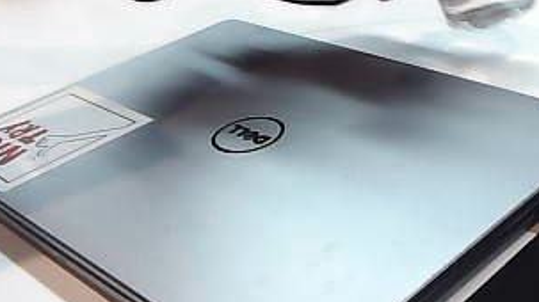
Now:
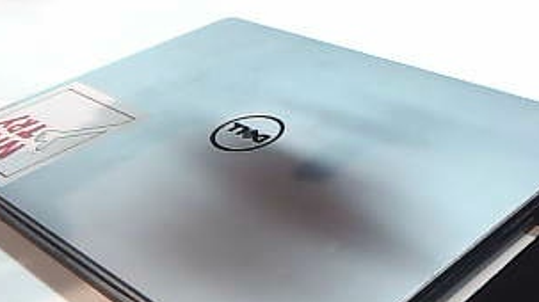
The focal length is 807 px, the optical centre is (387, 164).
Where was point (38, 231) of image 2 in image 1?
[39, 236]
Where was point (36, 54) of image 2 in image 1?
[37, 59]
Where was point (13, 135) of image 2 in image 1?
[14, 141]
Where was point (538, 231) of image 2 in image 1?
out of view
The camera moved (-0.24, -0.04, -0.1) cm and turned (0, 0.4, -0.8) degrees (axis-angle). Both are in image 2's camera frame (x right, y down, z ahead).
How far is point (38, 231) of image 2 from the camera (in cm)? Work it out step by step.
Match in image 1: (39, 236)
Lens distortion: small
With the camera's turn undone = (39, 236) rotated by (0, -0.4, 0.8) degrees = (31, 231)
Parallax in x = 31 − 38 = -7 px, too small to triangulate
Depth by eye ≈ 38.4 cm
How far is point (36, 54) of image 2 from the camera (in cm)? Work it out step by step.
Match in image 1: (37, 59)
Lens distortion: small
With the camera's turn undone = (37, 59) rotated by (0, -0.4, 0.8) degrees = (32, 54)
Parallax in x = 32 − 36 = -4 px, too small to triangulate
Depth by eye ≈ 63.9 cm
